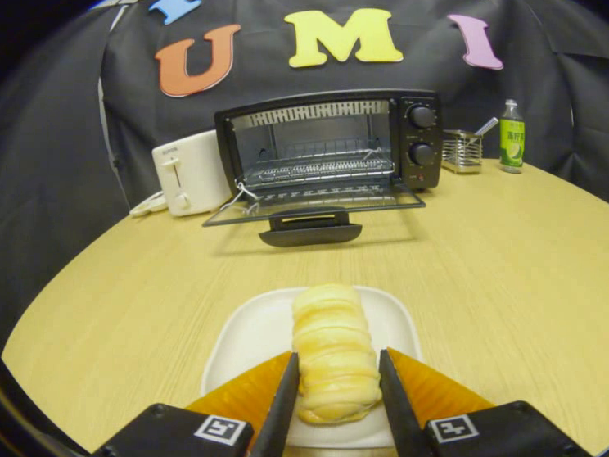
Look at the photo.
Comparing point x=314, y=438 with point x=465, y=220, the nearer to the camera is point x=314, y=438.
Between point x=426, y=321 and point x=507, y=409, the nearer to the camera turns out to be point x=507, y=409.
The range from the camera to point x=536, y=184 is 40.9 cm.
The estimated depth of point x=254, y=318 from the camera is 20.2 cm.
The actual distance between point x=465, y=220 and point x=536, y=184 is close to 32.2 cm.
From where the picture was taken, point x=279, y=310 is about 20.6 cm away.
